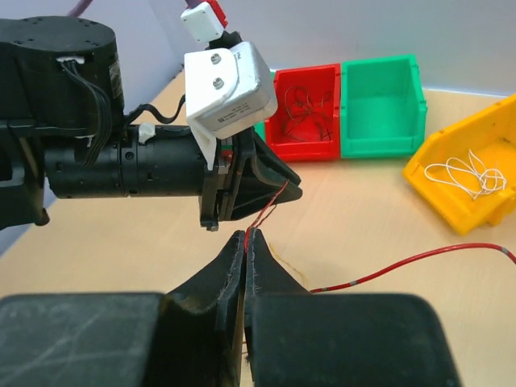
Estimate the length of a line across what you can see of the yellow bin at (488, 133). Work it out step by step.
Real span ~ 13.1 cm
Edge pixels: (454, 125), (501, 220)
Span in the image = sqrt((501 - 454)**2 + (220 - 125)**2) = 106 px
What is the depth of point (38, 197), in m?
0.207
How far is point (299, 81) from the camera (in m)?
0.585
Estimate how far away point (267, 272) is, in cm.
9.2
